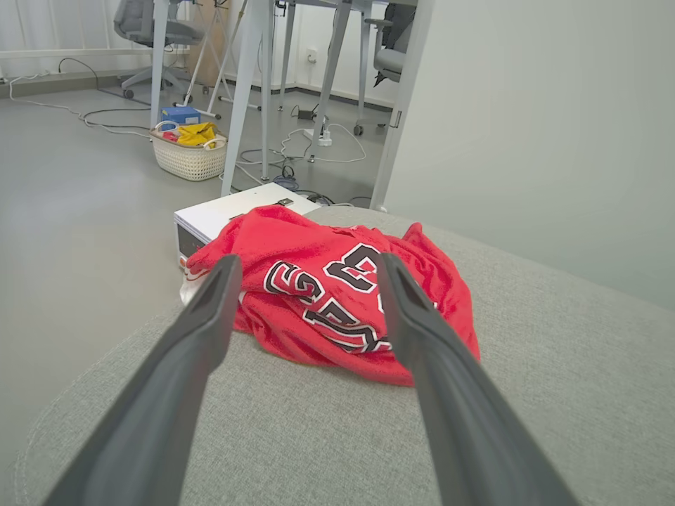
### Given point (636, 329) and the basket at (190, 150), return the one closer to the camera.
point (636, 329)

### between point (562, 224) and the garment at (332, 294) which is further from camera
point (562, 224)

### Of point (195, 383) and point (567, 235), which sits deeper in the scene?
point (567, 235)

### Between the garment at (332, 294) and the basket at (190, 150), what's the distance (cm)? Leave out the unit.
118.7

